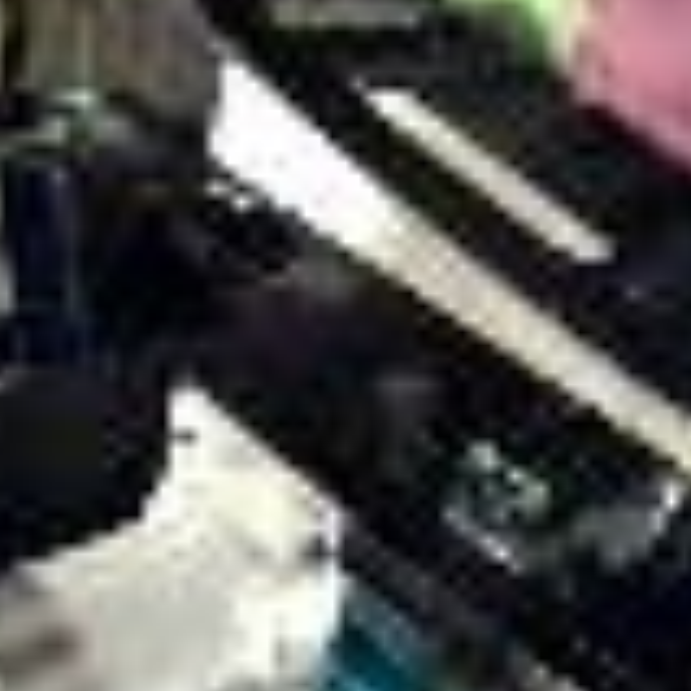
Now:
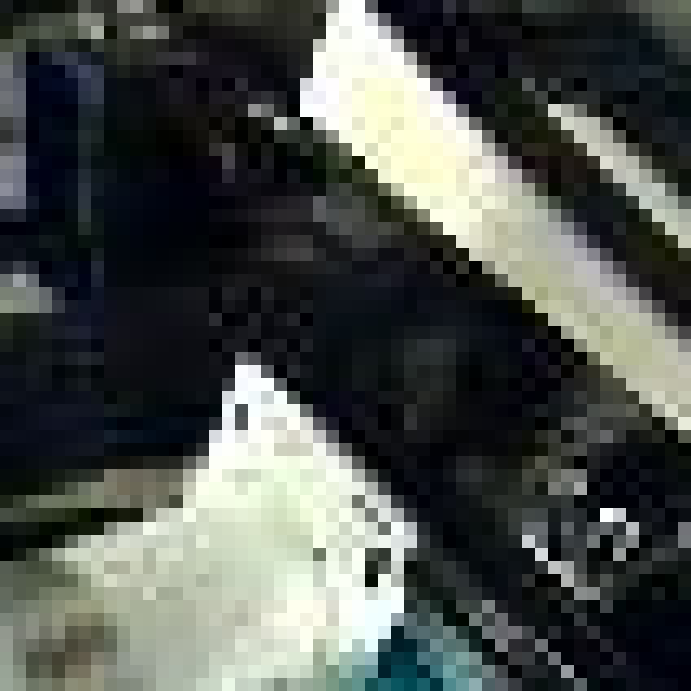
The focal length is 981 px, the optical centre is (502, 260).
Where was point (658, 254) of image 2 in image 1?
[468, 206]
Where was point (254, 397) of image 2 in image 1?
[195, 417]
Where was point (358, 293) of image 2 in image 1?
[315, 339]
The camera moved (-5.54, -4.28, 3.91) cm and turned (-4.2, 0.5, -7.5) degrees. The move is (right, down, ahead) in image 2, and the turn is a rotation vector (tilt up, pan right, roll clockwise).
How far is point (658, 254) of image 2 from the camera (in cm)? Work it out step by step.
Match in image 1: (468, 206)
Lens distortion: small
Without the rotation = (468, 206) rotated by (4.2, -0.5, 7.5) degrees = (471, 129)
Shift in x = 471 - 658 = -187 px
Pixels from centre = 471 - 502 = -31 px
Depth = (focal length · move right - pixels from centre · move ahead) / shift = (981 · (-5.54) - (-31) · 3.91) / (-187) = (-5434.74 - (-121.21)) / (-187) = -5313.53 / (-187) = 28.4 cm
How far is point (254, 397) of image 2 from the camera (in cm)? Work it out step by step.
Match in image 1: (195, 417)
Lens distortion: too large to triangulate
Depth ≈ 49.2 cm
